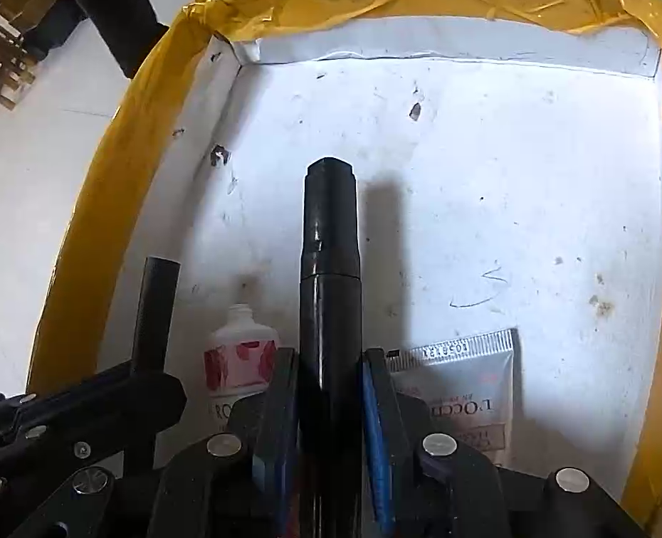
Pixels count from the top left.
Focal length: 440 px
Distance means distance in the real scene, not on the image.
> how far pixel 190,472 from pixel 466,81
14.7 cm.
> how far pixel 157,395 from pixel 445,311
9.1 cm.
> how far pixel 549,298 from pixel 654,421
4.7 cm.
